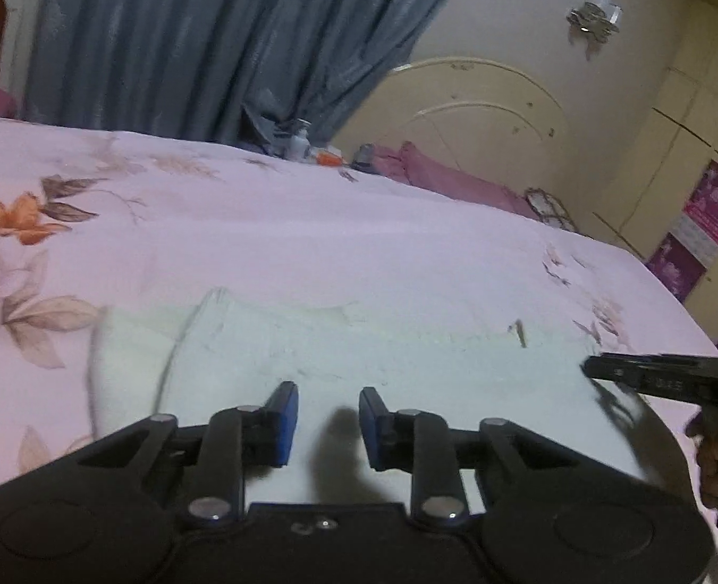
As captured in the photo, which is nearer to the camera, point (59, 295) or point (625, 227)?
point (59, 295)

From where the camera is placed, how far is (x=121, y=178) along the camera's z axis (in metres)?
0.211

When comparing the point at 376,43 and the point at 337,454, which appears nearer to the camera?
the point at 337,454

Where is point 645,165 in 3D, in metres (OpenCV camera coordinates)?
(1.930, -0.847, 2.026)

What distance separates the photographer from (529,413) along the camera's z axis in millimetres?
210

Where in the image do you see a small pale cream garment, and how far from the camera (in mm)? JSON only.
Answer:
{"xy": [390, 360], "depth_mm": 193}

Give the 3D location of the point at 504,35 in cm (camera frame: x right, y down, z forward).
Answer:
(65.5, -111.0, 137.3)

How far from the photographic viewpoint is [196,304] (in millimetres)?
170

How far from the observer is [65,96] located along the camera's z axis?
875mm

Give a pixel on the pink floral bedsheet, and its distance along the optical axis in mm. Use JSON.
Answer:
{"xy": [284, 238], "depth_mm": 244}

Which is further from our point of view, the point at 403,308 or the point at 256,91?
the point at 256,91

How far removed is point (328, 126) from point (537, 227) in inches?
39.27

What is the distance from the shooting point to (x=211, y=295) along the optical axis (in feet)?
0.566

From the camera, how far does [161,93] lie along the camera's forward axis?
1.050m

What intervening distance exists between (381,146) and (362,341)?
147.3 cm

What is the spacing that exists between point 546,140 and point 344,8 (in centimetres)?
127.6

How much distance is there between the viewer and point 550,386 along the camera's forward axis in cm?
24.2

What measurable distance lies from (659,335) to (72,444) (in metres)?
0.713

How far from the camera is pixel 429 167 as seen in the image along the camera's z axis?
1.555m
